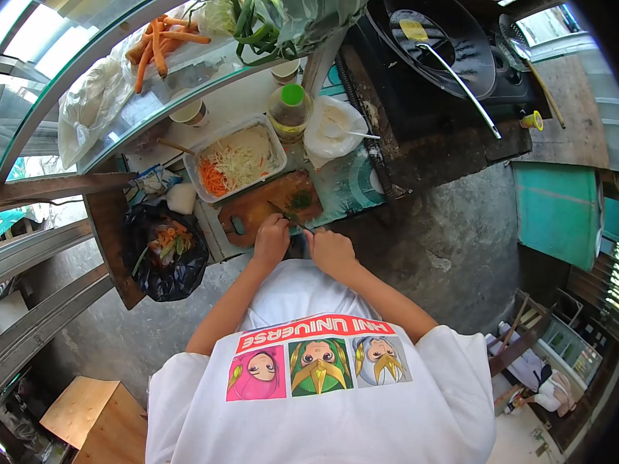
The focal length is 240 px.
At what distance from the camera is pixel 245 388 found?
20.4 centimetres

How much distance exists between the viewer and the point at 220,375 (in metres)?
0.22

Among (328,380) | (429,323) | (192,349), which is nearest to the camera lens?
(328,380)

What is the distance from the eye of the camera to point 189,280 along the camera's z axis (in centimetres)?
47.4

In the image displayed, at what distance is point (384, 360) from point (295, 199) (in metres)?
0.40

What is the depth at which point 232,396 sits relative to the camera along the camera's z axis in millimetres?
195

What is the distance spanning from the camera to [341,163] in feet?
1.79

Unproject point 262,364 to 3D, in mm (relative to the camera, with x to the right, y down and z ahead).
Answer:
(-50, 148, 232)

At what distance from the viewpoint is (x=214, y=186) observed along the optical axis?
1.615ft

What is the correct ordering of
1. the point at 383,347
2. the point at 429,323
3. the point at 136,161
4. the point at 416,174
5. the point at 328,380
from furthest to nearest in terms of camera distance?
the point at 416,174 → the point at 136,161 → the point at 429,323 → the point at 383,347 → the point at 328,380

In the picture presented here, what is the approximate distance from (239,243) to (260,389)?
38.3 centimetres

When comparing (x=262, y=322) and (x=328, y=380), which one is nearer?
(x=328, y=380)

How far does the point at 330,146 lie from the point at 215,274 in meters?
1.14

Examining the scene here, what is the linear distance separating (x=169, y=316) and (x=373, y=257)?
1.41m

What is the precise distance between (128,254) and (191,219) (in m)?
0.18

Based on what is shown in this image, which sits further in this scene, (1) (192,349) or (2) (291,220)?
(2) (291,220)

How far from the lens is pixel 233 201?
0.52 metres

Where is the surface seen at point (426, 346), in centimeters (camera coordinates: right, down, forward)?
(18.2, 17.0, 30.1)

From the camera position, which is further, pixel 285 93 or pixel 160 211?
pixel 160 211

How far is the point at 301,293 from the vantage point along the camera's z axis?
16.80 inches

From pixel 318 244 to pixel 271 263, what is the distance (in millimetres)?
100

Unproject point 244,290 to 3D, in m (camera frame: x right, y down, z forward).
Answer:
(-0.120, 0.110, 0.426)

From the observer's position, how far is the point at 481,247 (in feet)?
4.88
